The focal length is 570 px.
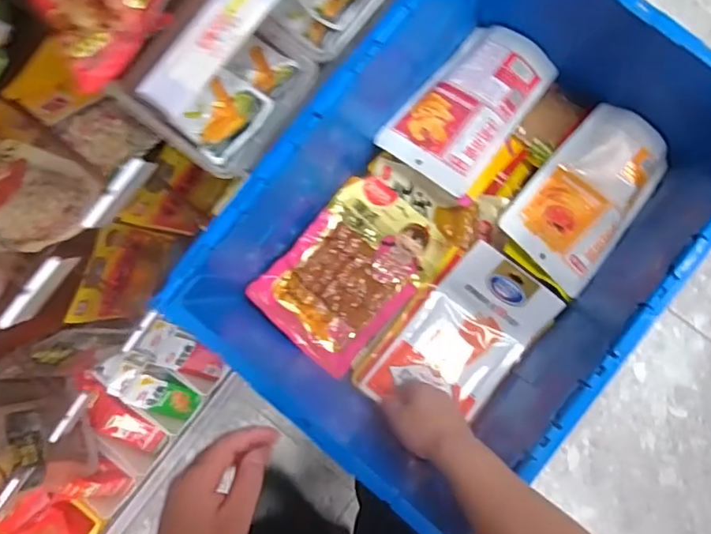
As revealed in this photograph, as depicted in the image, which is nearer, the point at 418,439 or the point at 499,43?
the point at 418,439

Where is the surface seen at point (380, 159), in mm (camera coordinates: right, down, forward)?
(37, -156, 807)

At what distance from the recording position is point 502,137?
740mm

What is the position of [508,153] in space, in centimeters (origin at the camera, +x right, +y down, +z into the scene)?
(21.0, -15.5, 75.2)

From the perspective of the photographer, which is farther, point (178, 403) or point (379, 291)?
point (178, 403)

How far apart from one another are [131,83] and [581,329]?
56.6cm

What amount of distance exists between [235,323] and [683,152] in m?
0.612

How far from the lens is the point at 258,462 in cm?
53.0

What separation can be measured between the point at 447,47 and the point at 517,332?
40.8 cm

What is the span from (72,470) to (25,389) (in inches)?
7.12

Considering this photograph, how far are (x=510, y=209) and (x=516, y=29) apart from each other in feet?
0.881

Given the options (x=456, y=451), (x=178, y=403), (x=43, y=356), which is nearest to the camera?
(x=456, y=451)

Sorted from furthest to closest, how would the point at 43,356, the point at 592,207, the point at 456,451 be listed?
the point at 43,356 > the point at 592,207 > the point at 456,451

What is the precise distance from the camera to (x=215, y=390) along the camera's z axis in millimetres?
1168

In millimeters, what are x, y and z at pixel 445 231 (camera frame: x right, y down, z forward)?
(125, -49, 773)

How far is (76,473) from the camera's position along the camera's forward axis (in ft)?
3.542

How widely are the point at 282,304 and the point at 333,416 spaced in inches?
6.52

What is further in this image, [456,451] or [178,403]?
[178,403]

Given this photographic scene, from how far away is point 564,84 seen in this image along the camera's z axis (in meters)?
0.775

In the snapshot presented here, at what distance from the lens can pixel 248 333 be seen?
740 mm

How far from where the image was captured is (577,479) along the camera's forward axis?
1.248 meters

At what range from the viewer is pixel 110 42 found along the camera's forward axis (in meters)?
0.421

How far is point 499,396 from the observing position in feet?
2.422
